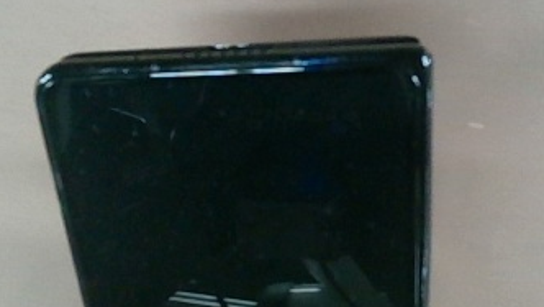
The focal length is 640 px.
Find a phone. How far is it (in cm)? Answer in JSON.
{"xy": [244, 184], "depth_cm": 11.8}
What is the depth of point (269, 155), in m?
0.115
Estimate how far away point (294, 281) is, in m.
0.125
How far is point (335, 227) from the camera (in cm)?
12.0
